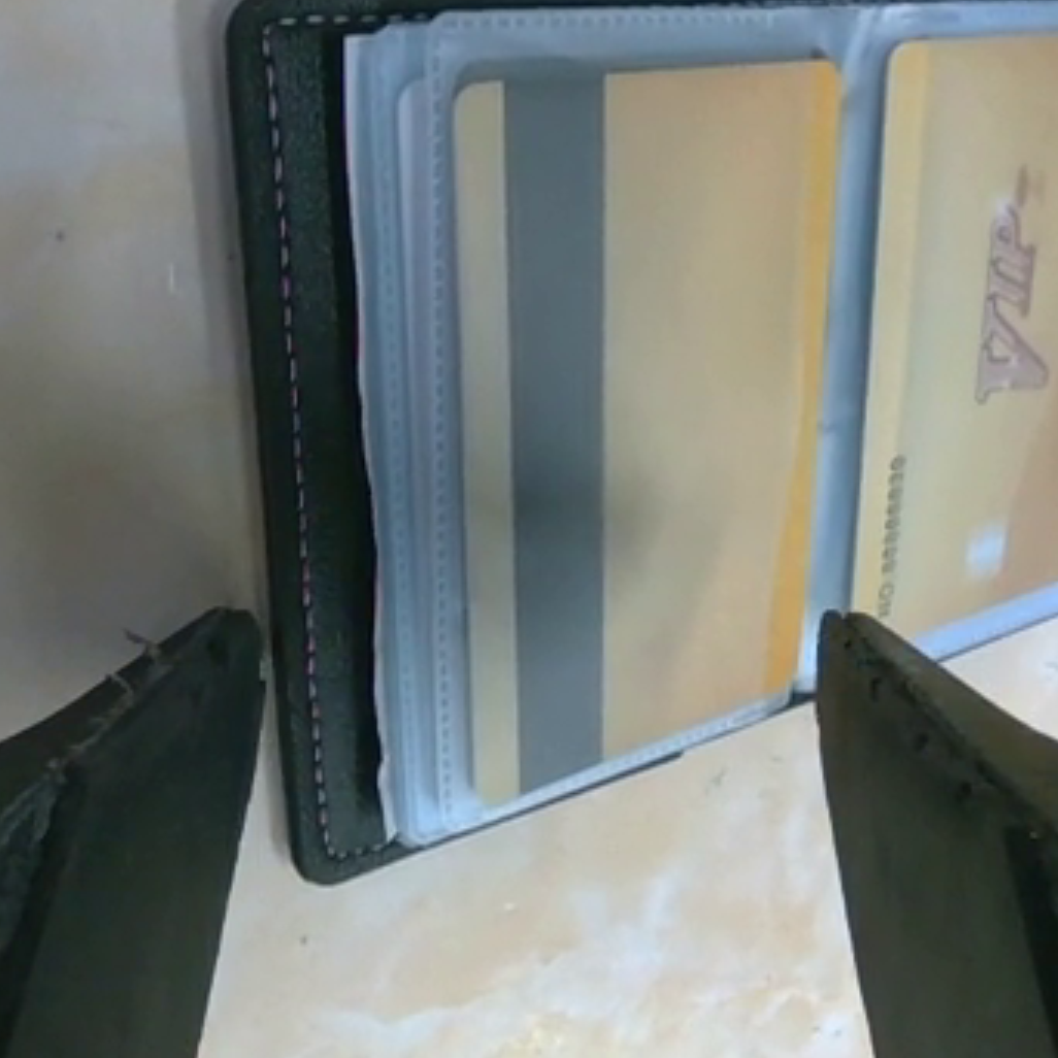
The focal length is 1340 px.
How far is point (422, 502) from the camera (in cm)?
14.7
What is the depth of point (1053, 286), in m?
0.195
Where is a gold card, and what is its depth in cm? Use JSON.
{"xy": [1013, 122], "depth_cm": 18.1}
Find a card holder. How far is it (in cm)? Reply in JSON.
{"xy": [713, 245], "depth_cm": 15.7}
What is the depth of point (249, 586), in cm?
14.7
